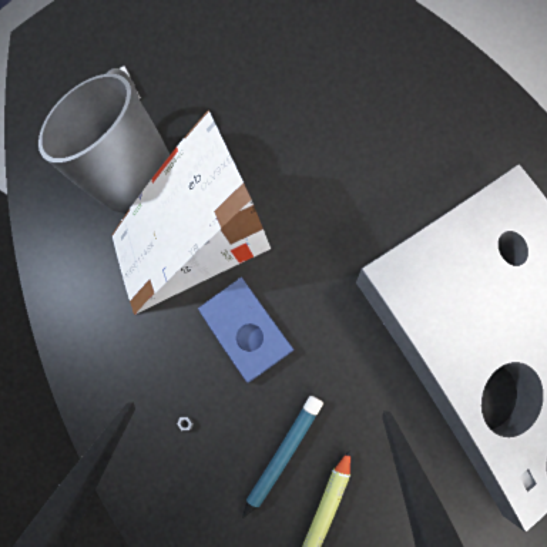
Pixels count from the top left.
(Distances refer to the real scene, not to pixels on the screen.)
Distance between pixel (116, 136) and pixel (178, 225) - 8 cm
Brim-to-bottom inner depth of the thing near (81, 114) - 8 cm
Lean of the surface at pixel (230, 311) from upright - 90 deg
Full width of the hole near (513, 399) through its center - 5 cm
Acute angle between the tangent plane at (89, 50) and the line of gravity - 90 deg
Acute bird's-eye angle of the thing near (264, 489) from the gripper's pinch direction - 61 deg
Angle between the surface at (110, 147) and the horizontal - 90 deg
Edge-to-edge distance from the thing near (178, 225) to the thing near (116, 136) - 1 cm
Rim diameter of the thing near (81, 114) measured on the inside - 8 cm
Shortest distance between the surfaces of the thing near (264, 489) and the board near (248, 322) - 3 cm
